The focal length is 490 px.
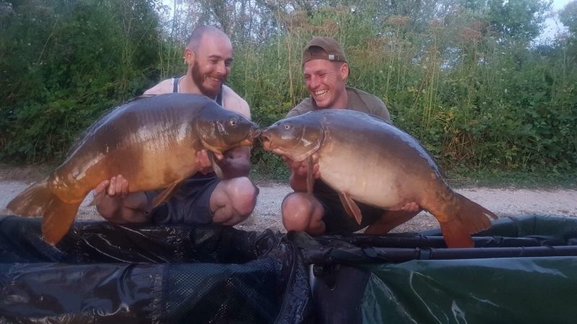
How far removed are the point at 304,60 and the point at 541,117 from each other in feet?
13.3

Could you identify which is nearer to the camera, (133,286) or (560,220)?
(133,286)

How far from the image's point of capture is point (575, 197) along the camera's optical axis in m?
4.39

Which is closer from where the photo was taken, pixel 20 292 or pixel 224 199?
pixel 20 292

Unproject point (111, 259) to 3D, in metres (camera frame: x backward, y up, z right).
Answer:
(-1.92, -0.38, -0.69)

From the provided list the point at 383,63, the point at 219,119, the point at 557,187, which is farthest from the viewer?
the point at 383,63

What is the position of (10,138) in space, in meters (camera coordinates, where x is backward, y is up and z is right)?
(-5.10, 0.24, -2.89)

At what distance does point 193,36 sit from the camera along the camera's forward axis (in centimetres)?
255

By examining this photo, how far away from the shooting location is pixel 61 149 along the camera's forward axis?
16.8ft

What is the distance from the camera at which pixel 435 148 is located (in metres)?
5.27

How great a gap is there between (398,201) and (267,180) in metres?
3.01

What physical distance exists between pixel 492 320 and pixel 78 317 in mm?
1019

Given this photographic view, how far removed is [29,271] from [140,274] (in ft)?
0.95

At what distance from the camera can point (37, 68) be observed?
17.3 feet

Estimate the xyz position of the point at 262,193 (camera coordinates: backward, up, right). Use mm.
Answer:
(-4195, -268, -225)

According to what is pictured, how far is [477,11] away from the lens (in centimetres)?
938

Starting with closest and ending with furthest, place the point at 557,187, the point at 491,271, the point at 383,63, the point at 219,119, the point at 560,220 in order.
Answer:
the point at 491,271 < the point at 219,119 < the point at 560,220 < the point at 557,187 < the point at 383,63

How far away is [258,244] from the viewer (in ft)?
5.62

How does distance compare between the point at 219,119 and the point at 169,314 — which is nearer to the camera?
the point at 169,314

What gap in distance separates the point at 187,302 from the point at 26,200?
0.77 meters

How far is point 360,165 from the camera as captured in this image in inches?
66.3

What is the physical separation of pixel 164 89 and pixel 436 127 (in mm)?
3728

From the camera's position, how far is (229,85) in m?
5.57
